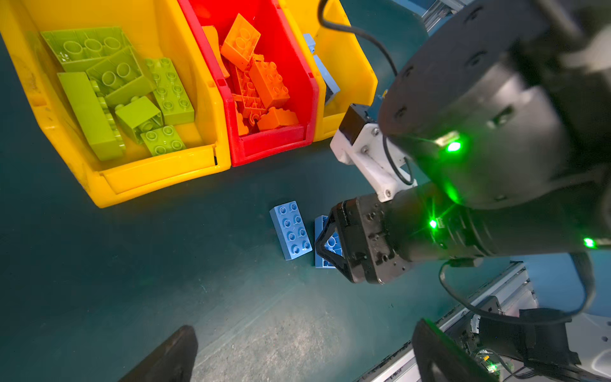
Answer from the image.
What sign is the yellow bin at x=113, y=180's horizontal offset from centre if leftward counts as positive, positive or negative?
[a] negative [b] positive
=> b
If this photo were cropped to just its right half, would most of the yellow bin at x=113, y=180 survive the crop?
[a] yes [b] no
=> b
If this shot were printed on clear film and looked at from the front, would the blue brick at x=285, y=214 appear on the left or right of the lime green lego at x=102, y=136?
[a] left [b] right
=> b
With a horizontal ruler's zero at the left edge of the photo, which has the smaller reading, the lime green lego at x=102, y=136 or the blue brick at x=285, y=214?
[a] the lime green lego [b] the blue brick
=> a
